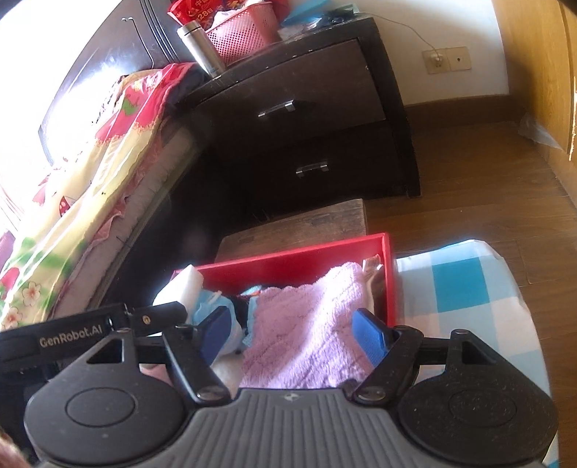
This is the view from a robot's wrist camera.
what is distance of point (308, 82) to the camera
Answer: 0.523 m.
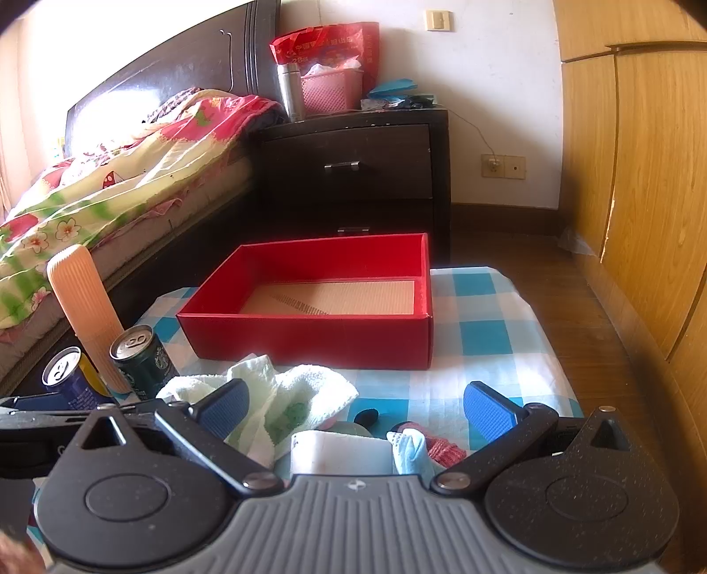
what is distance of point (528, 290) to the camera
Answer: 0.856 m.
